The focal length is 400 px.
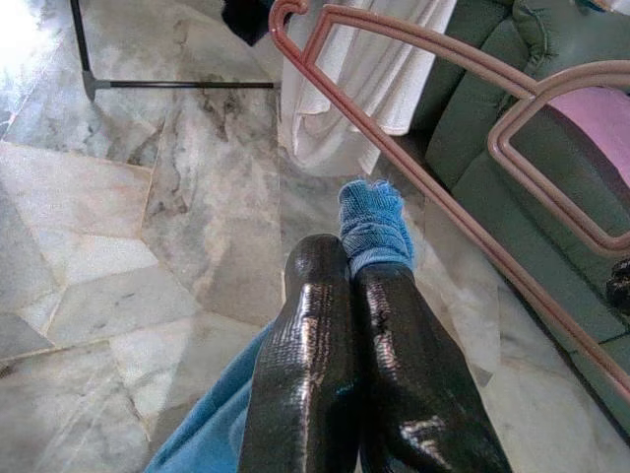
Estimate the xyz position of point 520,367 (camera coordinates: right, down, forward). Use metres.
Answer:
(0.516, 0.336, 0.997)

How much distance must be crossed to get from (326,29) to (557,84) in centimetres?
13.8

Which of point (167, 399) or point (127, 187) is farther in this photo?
point (127, 187)

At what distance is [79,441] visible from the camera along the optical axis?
0.608 metres

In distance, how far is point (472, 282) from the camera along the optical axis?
3.671 feet

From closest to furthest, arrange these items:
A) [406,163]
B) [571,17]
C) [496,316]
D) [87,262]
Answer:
[406,163]
[87,262]
[571,17]
[496,316]

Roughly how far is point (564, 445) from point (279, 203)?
882 millimetres

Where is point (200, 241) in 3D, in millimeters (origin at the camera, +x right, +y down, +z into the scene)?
(-254, 16, 874)

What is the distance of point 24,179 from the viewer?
0.817 metres

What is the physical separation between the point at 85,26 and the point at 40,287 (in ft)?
2.773

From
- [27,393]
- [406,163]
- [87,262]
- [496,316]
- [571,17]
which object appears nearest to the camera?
[406,163]

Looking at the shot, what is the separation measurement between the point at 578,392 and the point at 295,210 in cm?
87.0

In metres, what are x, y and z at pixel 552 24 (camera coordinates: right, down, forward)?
(0.544, -0.482, 0.906)

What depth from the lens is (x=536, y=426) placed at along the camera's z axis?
91.0cm

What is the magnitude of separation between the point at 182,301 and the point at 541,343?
0.941 m

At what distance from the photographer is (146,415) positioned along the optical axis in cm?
65.8

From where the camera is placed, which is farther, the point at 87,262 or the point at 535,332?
the point at 535,332

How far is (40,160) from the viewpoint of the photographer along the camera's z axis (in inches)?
33.59

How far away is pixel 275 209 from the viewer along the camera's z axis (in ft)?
3.282

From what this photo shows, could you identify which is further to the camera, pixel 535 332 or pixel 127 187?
pixel 535 332

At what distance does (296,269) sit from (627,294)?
178 mm

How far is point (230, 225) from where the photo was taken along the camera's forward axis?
3.039 feet

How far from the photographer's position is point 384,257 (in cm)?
8.7
